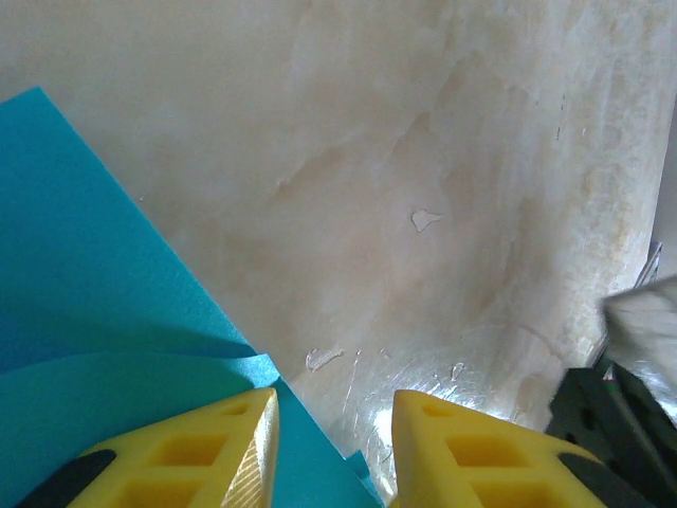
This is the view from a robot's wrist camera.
Straight-line distance, the surface at [54, 448] to the surface at [439, 41] (centimetres)? About 12.7 centimeters
checking depth order, the surface at [272, 298] or the surface at [216, 18] nearer the camera? The surface at [216, 18]
I'm checking: the surface at [377, 134] further than 5 centimeters from the camera? Yes
does the surface at [571, 364] sit closer to the lens than the surface at [54, 448] does No
Is it the surface at [255, 410] or the surface at [439, 41] that's closer to the camera? The surface at [255, 410]
